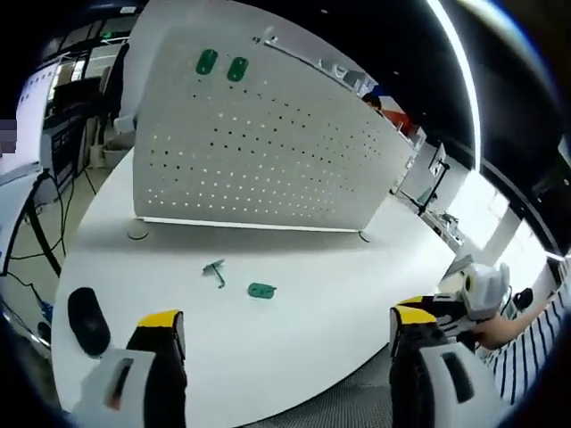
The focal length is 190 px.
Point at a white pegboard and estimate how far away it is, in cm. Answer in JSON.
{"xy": [259, 143], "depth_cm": 31.9}
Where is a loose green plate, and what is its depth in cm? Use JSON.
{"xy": [261, 290], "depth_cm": 30.6}
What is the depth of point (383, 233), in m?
0.778
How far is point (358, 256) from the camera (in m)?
0.531
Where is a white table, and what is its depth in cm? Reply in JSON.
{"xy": [294, 357], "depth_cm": 23.2}
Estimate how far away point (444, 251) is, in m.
1.109
